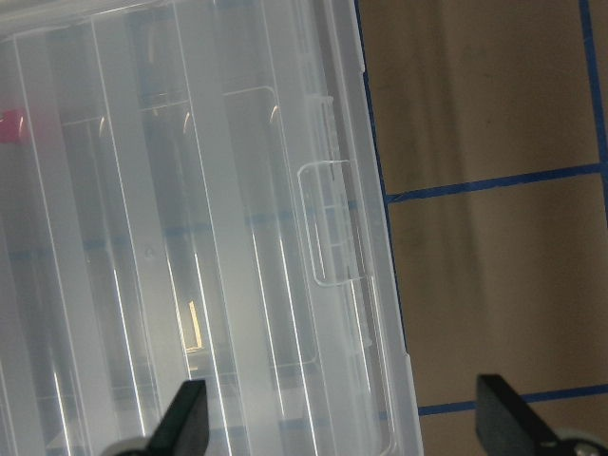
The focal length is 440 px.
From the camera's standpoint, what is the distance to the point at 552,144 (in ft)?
1.522

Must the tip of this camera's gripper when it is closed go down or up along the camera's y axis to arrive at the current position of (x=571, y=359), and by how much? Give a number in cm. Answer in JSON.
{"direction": "down", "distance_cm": 8.5}

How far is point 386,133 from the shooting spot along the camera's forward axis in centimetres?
47.4

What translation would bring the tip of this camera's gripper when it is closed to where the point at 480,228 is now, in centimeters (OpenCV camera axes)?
(17.5, -5.7, 31.4)

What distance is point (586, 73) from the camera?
45.7cm

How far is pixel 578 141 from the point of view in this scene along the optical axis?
0.462 metres

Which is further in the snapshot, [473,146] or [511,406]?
[473,146]

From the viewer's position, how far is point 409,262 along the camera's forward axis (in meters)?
0.482

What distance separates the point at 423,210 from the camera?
477 millimetres

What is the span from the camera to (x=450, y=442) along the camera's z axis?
1.615 feet

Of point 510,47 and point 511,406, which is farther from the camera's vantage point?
point 510,47

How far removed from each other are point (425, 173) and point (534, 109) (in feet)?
0.427

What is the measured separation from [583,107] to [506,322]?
0.240 meters

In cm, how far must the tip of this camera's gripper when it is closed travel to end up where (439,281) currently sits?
34.8

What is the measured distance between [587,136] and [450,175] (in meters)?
0.146

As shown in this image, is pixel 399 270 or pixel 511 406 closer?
pixel 511 406

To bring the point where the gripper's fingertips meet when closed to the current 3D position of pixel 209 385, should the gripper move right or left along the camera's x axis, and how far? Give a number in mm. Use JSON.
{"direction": "left", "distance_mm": 103}

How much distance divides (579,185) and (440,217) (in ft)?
0.487

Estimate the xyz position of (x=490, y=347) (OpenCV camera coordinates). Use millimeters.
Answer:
(202, 130, 482)

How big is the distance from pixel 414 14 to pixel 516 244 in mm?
266

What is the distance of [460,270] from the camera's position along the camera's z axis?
479 mm

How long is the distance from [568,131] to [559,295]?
175 mm

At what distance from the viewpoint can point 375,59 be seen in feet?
1.540

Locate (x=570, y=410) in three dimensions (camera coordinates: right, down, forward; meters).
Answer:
(0.290, 0.200, 0.481)

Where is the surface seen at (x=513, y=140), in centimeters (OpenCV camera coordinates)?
(21.9, -9.3, 46.6)
